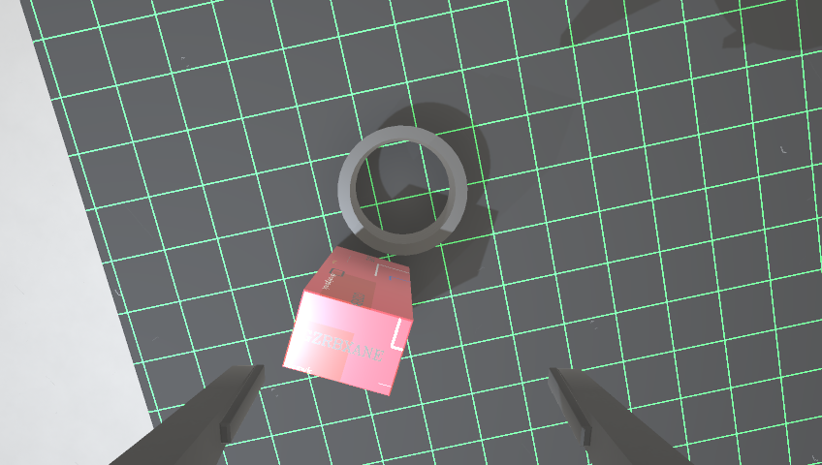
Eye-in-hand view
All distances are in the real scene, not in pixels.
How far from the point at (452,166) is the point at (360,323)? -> 5.5 inches.
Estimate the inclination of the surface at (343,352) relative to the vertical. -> 90 degrees.
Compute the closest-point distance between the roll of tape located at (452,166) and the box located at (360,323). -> 0.6 inches.
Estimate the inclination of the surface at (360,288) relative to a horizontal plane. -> 90 degrees.
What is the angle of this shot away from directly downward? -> 8 degrees.
